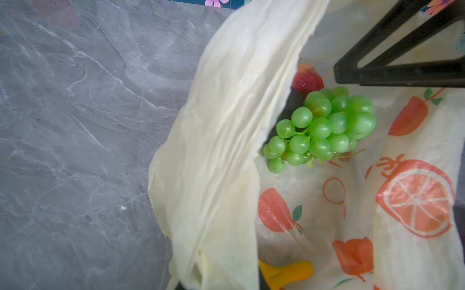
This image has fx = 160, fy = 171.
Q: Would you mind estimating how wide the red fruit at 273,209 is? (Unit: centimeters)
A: 3.5
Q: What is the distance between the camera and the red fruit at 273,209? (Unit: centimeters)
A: 18.2
